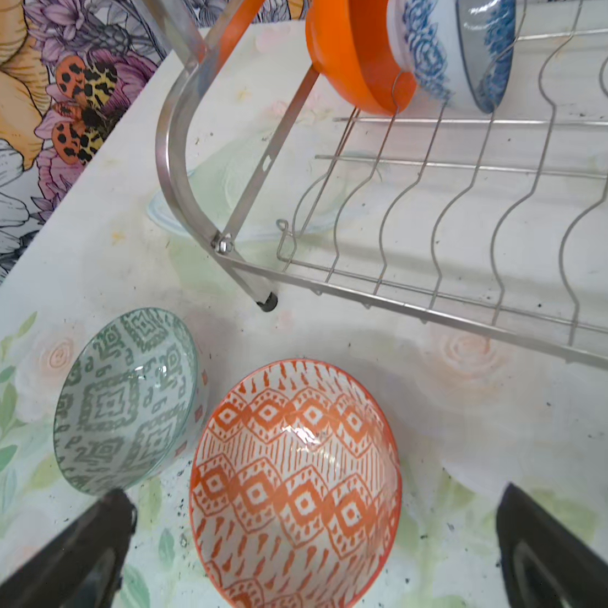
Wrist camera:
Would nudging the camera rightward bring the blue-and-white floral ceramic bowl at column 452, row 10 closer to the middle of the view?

Yes

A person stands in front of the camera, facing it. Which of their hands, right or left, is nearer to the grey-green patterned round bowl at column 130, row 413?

Right

